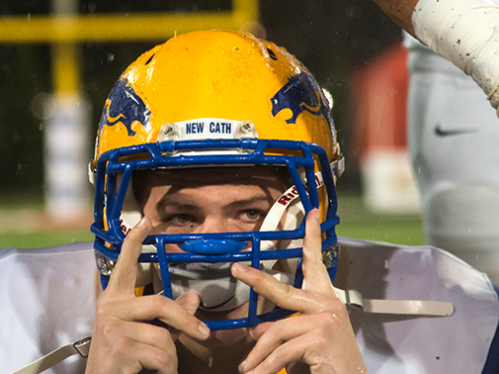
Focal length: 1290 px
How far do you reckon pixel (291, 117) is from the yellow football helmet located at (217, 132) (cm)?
Just about 9.2 centimetres.
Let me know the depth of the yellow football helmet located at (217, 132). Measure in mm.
Maybe 1321 millimetres.
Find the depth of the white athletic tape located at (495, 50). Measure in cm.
About 122.2 centimetres from the camera.
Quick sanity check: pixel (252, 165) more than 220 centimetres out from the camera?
No.
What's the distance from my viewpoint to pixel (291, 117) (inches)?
Pixel (291, 117) sits about 53.8 inches away.
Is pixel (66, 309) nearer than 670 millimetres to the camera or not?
No.
